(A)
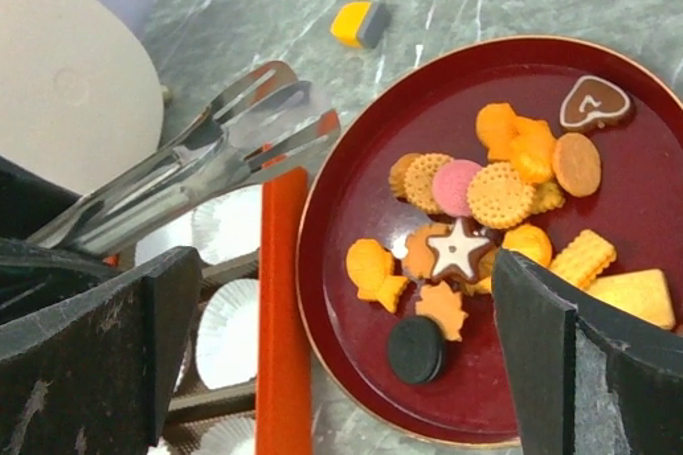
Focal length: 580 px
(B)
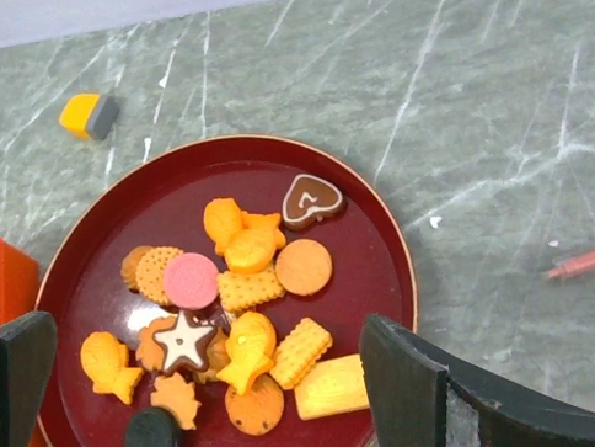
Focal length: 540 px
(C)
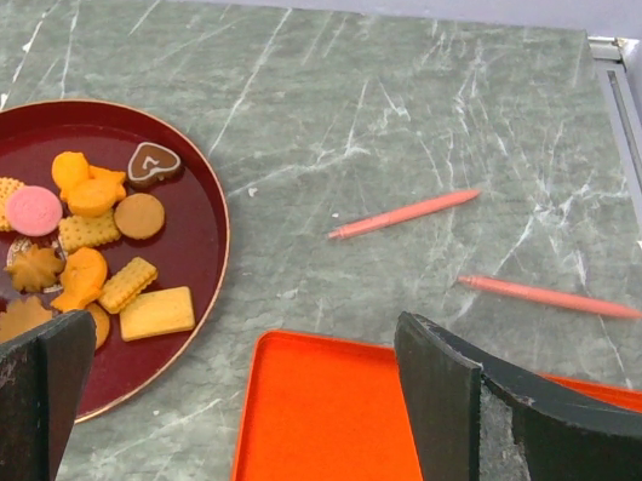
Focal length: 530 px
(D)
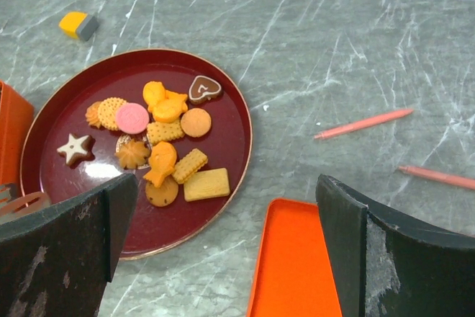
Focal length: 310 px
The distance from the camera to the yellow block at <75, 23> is 51.2 centimeters.
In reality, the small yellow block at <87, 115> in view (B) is 5.7 centimeters wide.
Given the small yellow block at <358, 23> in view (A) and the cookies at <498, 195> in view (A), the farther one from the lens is the small yellow block.
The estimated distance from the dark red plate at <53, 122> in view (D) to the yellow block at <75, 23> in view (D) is 18.1 centimeters.
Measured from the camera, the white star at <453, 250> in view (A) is 39.1 centimeters away.
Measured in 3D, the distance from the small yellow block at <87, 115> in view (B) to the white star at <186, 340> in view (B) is 27.1 centimeters.
